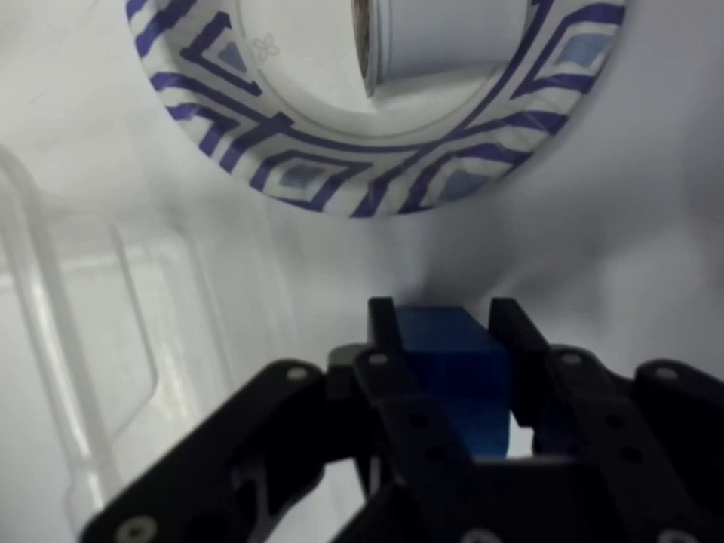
- Depth comparison between the point at column 121, row 294 and the blue block at column 460, row 363: which is farther?
- The point at column 121, row 294 sits farther back.
- Are the camera and the point at column 320, row 207 separated by more than 0.3 metres? Reply YES or NO.
- NO.
- How much distance separates the camera from the point at column 364, row 37?
- 0.166 metres, roughly.
